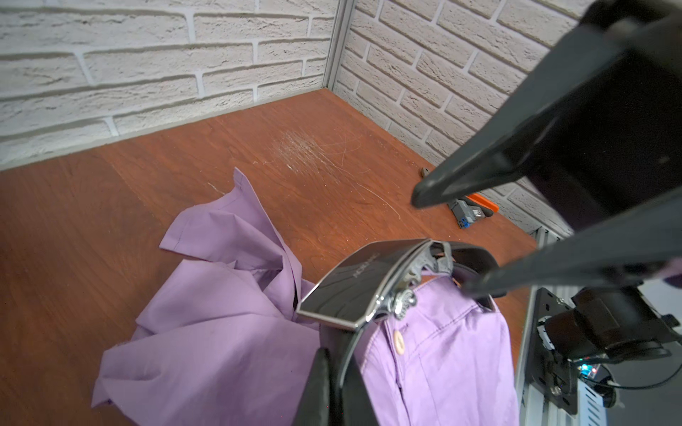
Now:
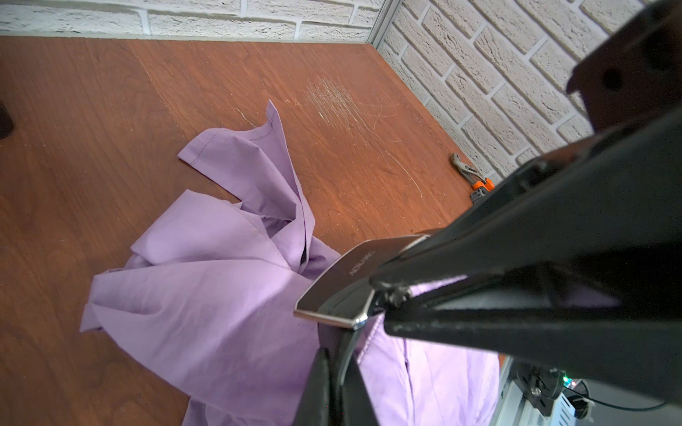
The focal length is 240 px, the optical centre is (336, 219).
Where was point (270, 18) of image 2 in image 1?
[227, 91]
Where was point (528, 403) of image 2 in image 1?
[551, 404]
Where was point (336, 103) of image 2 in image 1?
[302, 151]
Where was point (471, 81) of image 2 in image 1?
[423, 100]
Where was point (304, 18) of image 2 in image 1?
[259, 83]
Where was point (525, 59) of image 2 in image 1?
[464, 72]
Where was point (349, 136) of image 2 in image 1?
[319, 179]
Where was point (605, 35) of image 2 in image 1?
[526, 39]
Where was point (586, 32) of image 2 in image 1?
[509, 39]
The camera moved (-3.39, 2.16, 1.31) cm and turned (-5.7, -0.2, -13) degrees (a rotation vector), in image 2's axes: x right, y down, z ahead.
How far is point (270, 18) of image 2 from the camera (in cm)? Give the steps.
Same point in image 1: (227, 91)
Lens distortion: small, but non-square pixels can throw off triangulation
Estimated depth ~ 51.6 cm
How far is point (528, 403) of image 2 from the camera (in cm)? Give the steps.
Same point in image 1: (551, 404)
Lens distortion: small, but non-square pixels can throw off triangulation
Estimated depth ~ 35.0 cm
